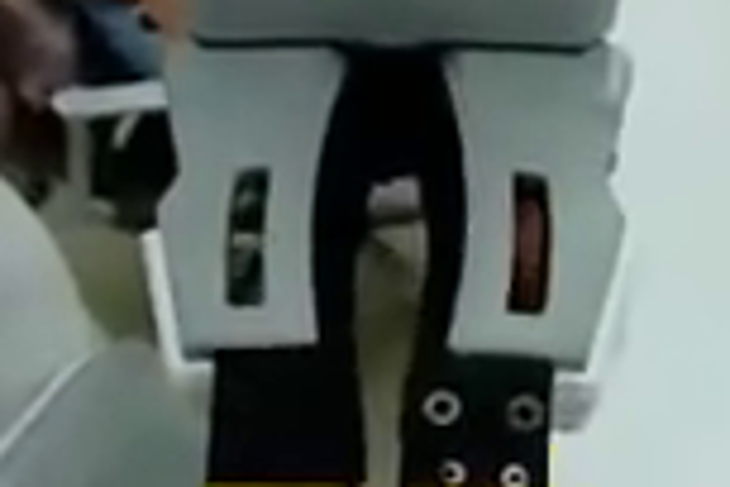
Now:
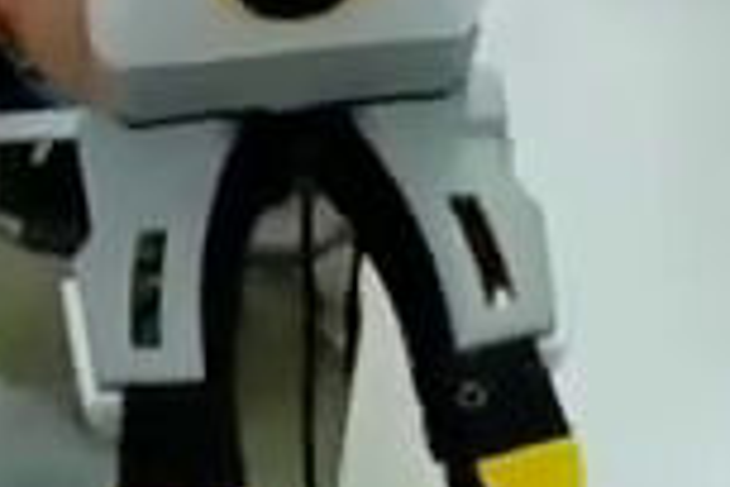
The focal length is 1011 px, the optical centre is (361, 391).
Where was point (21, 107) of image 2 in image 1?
[115, 80]
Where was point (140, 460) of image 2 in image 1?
moved
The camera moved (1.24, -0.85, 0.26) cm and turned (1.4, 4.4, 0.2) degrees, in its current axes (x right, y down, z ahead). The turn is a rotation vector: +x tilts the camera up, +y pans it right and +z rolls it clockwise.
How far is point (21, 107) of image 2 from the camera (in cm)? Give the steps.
Same point in image 1: (115, 80)
Lens distortion: too large to triangulate
Depth ≈ 99.8 cm
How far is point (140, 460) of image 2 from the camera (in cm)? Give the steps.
Same point in image 1: it moved, so can't triangulate
Depth ≈ 18.6 cm
